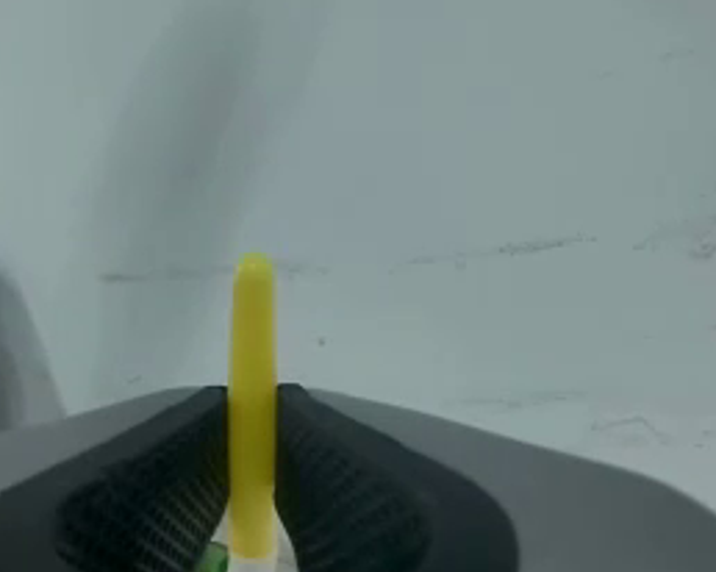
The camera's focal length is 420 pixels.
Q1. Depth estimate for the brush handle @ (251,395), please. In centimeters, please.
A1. Approximately 10.8 centimeters.

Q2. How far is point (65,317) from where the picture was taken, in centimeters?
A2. Roughly 55.4 centimeters from the viewpoint.

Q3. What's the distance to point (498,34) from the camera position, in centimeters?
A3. I'd say 27.7 centimeters.

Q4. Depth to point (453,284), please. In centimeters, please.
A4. It's roughly 32.3 centimeters from the lens.

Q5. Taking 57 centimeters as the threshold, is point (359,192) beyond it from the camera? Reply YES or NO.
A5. NO

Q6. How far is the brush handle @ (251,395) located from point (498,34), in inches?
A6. Around 11.9 inches.

